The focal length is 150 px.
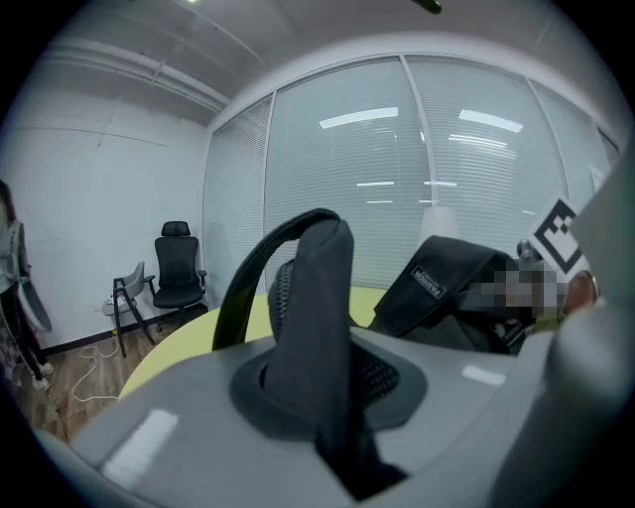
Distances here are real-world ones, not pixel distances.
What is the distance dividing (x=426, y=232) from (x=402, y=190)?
354 millimetres

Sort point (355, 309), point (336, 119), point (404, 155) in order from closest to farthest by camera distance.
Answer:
1. point (355, 309)
2. point (404, 155)
3. point (336, 119)

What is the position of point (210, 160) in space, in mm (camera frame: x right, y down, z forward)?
(-1328, -1143, 1410)

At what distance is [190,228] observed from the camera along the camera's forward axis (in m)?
1.501

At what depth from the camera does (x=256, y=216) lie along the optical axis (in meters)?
1.105

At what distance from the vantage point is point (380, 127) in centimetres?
68.6

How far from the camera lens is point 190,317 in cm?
141.4

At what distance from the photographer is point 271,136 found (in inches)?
39.40

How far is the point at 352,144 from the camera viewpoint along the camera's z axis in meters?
0.765

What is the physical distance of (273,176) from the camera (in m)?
1.011

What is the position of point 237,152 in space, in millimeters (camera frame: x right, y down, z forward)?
(-798, -987, 1182)

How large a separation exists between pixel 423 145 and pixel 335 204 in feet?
1.970

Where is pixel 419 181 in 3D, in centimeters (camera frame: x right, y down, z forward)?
(51.0, -37.5, 64.4)

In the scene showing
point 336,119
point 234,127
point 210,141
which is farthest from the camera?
point 210,141

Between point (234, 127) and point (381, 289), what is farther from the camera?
point (234, 127)

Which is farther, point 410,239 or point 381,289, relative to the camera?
point 381,289

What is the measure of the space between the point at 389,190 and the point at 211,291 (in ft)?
6.719

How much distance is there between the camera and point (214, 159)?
136.9 cm

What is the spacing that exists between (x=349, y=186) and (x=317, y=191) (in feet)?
0.651

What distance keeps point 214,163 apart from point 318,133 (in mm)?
1339

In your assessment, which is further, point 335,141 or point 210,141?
point 210,141

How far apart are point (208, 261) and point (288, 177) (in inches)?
53.72

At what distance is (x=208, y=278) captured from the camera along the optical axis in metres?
1.564
